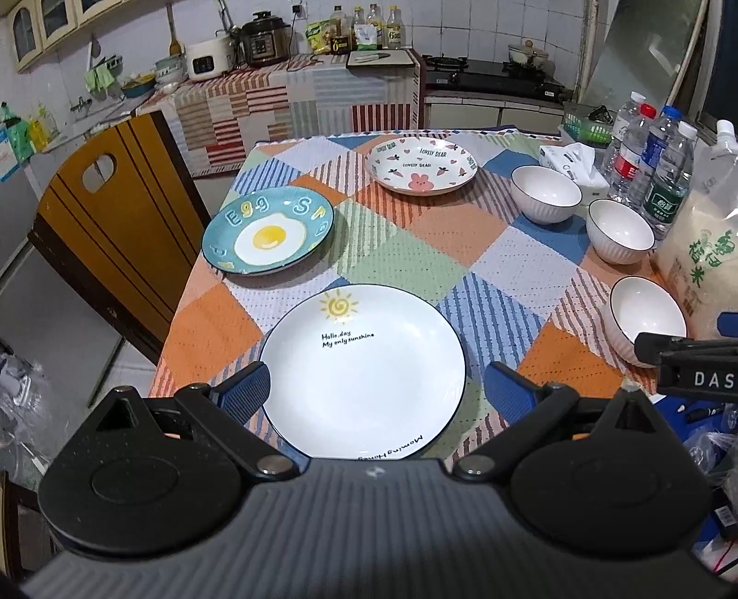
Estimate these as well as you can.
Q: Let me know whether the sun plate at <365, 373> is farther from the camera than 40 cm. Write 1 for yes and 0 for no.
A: 0
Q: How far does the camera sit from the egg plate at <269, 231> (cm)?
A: 50.1
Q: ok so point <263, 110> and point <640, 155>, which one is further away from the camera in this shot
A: point <263, 110>
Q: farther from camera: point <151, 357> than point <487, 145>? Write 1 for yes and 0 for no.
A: 0
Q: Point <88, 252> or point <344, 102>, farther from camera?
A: point <344, 102>
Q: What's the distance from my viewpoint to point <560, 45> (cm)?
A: 126.1
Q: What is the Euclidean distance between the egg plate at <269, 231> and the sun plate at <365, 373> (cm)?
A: 27.7
